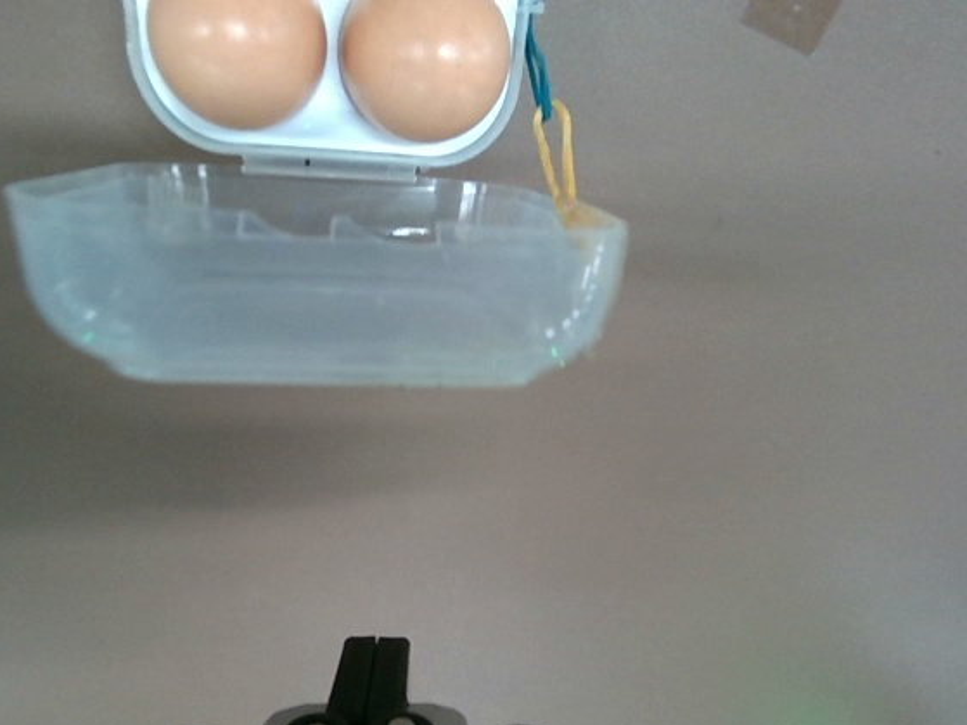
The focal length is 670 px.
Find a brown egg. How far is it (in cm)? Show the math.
Position in the image: (422, 61)
Edge pixels: (343, 70), (509, 70)
Size in pixels = 509 − 343 = 166 px
True size ≈ 4.1 cm
Depth = focal length × true size / size in pixels = 670 × 4.1 / 166 = 16.5 cm
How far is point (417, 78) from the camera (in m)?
0.159
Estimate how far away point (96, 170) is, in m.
0.211
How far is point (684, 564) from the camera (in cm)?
33.5
